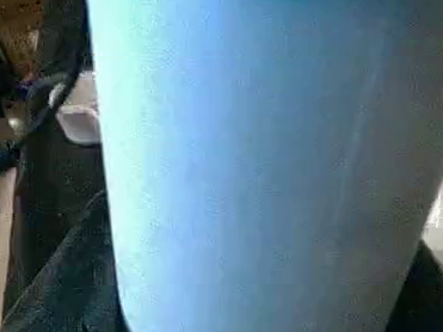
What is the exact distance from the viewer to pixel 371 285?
6.0 cm

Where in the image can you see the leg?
(292,124)

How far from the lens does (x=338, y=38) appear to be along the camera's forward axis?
0.042m

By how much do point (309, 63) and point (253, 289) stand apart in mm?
28

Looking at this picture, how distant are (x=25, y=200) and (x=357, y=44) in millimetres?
349

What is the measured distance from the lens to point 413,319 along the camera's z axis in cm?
7.0

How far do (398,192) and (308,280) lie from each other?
1.4 centimetres

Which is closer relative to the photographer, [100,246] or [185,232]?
[185,232]

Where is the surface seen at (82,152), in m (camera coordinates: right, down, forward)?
(-0.115, -0.011, 0.388)

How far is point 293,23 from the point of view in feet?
0.134

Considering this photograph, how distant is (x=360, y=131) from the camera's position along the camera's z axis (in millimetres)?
47

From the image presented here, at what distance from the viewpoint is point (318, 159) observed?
0.048 metres

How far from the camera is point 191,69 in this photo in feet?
0.145

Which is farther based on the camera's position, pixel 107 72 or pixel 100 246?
pixel 100 246

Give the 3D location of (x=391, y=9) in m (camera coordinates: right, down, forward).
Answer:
(0.014, -0.013, 0.041)

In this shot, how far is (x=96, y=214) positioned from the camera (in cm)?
8.1

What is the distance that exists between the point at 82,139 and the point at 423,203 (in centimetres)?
36.8
